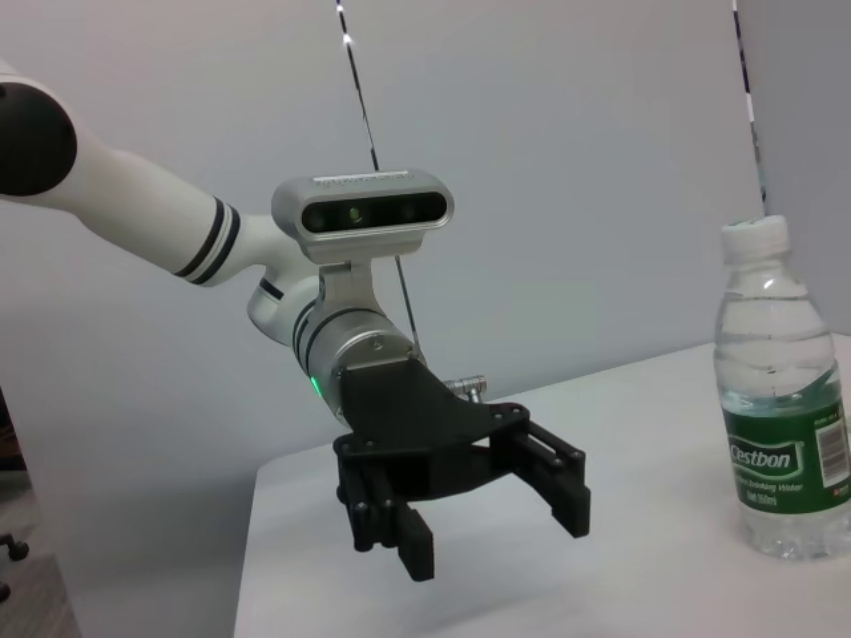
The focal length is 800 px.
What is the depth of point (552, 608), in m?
0.432
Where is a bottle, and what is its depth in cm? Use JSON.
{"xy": [778, 414], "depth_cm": 40.5}
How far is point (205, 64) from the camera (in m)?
0.796
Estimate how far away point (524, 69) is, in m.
0.840
